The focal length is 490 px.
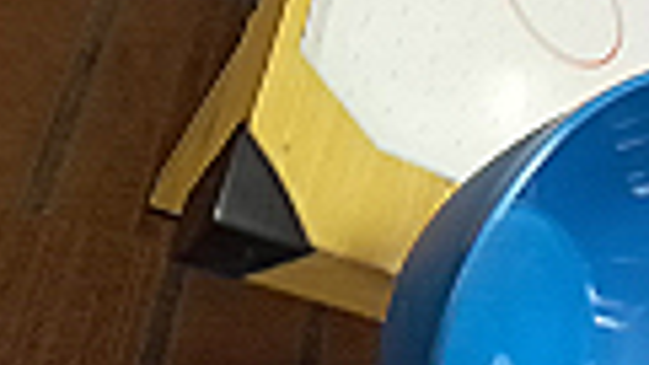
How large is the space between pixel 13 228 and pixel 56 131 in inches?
7.81

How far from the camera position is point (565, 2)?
39.6cm

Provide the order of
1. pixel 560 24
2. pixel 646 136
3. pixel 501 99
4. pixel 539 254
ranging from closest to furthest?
pixel 646 136
pixel 539 254
pixel 501 99
pixel 560 24

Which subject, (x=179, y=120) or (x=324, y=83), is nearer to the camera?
(x=324, y=83)

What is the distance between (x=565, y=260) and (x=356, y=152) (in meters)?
0.105

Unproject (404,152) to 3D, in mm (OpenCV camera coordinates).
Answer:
(46, -17, 283)

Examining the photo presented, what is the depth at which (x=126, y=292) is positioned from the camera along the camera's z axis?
0.894 m

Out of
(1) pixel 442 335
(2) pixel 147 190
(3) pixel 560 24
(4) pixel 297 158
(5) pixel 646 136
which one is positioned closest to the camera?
(1) pixel 442 335

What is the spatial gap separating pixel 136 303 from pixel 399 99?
0.773m

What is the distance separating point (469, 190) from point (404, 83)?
6.42 inches

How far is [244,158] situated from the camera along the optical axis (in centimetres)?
22.2

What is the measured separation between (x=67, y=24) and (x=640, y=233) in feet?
3.556

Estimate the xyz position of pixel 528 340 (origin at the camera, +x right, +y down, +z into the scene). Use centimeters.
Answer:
(8.0, 6.2, 19.5)

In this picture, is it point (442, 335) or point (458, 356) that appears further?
point (458, 356)

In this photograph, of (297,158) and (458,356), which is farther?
(297,158)

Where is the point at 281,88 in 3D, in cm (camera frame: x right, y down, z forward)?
(-2.2, -4.7, 24.2)

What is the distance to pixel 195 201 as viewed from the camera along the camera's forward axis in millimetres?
262

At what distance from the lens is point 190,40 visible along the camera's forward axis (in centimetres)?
108.3

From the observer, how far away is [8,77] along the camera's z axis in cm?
90.9

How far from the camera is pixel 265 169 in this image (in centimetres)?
22.4

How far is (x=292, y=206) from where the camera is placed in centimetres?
22.3

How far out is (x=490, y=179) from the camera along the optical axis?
139 mm

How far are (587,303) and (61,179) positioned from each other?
922 mm
